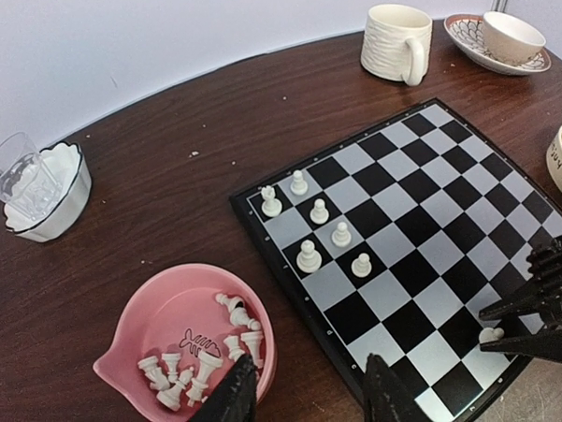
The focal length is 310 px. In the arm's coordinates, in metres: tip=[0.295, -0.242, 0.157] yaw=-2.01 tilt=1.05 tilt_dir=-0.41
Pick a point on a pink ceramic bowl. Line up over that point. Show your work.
Pink ceramic bowl: at (173, 314)
Where the gripper would land: (319, 388)
Gap right in the picture: about -0.123 m
Gap up in the picture: about 0.053 m
Picture right, in the arm's axes = (cos(yaw), sin(yaw)) = (cos(-2.01), sin(-2.01)) = (-0.425, -0.905)
Picture up, in the arm's axes = (-sin(yaw), cos(yaw)) = (0.905, -0.425)
Move = gap right * picture right + gap up * picture up = -0.123 * (-0.425, -0.905) + 0.053 * (0.905, -0.425) = (0.100, 0.089) m
New position = tip + move = (0.295, -0.242) + (0.100, 0.089) = (0.395, -0.153) m
Length of the move = sqrt(0.100^2 + 0.089^2) = 0.134 m
Lined up already (within 0.02 m)? 0.134 >= 0.02, so no
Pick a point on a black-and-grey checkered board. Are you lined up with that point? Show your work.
Black-and-grey checkered board: at (445, 218)
Where the gripper would land: (319, 388)
Gap right in the picture: about 0.116 m
Gap up in the picture: about 0.139 m
Picture right, in the arm's axes = (cos(yaw), sin(yaw)) = (cos(-2.01), sin(-2.01)) = (-0.425, -0.905)
Picture up, in the arm's axes = (-sin(yaw), cos(yaw)) = (0.905, -0.425)
Move = gap right * picture right + gap up * picture up = 0.116 * (-0.425, -0.905) + 0.139 * (0.905, -0.425) = (0.076, -0.164) m
New position = tip + move = (0.295, -0.242) + (0.076, -0.164) = (0.371, -0.406) m
Length of the move = sqrt(0.076^2 + (-0.164)^2) = 0.181 m
Lined up (within 0.02 m)? 0.181 >= 0.02, so no
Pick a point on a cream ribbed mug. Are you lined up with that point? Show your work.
Cream ribbed mug: at (397, 34)
Where the gripper would land: (319, 388)
Gap right in the picture: about 0.107 m
Gap up in the picture: about 0.374 m
Picture right, in the arm's axes = (cos(yaw), sin(yaw)) = (cos(-2.01), sin(-2.01)) = (-0.425, -0.905)
Picture up, in the arm's axes = (-sin(yaw), cos(yaw)) = (0.905, -0.425)
Move = gap right * picture right + gap up * picture up = 0.107 * (-0.425, -0.905) + 0.374 * (0.905, -0.425) = (0.293, -0.256) m
New position = tip + move = (0.295, -0.242) + (0.293, -0.256) = (0.588, -0.498) m
Length of the move = sqrt(0.293^2 + (-0.256)^2) = 0.389 m
Lined up (within 0.02 m)? 0.389 >= 0.02, so no
